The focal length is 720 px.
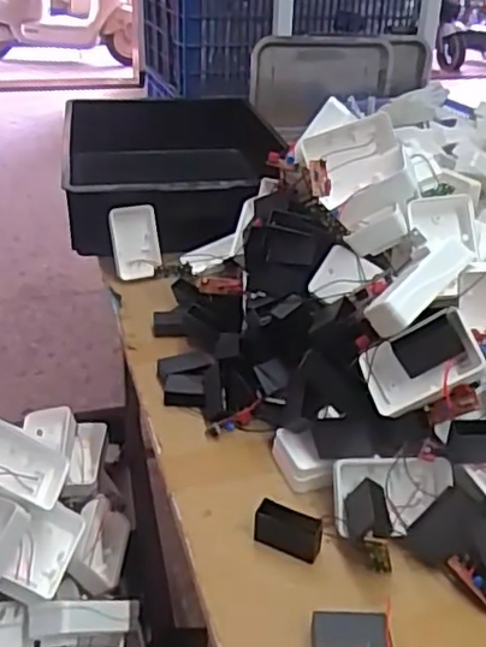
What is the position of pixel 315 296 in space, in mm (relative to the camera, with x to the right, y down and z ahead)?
(65, -25, 637)

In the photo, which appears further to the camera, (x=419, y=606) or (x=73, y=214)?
(x=73, y=214)

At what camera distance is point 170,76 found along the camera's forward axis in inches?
69.95

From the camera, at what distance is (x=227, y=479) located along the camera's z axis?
61.6 cm

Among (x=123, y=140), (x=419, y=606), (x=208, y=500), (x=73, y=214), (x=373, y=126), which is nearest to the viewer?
(x=419, y=606)

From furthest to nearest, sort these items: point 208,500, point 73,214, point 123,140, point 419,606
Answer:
point 123,140 → point 73,214 → point 208,500 → point 419,606

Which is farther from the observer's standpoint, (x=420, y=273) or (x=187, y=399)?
(x=187, y=399)

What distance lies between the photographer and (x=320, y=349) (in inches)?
23.74

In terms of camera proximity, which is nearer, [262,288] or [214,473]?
[214,473]

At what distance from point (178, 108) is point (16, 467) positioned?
0.849 meters

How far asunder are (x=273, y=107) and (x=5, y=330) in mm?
1119

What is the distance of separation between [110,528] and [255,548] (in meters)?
0.293

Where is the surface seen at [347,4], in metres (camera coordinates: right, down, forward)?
(0.255, -0.781, 1.674)

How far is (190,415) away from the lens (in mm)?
681

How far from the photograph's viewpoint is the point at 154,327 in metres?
0.795

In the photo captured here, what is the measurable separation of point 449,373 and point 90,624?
0.374m

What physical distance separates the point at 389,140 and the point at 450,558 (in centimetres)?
38.3

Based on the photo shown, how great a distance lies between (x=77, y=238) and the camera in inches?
36.94

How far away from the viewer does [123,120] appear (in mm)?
1332

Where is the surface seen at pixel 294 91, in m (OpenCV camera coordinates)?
(0.115, -0.519, 1.554)

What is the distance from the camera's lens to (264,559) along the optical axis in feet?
1.793

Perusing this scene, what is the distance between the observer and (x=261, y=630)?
495mm

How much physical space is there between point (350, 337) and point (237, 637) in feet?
0.781
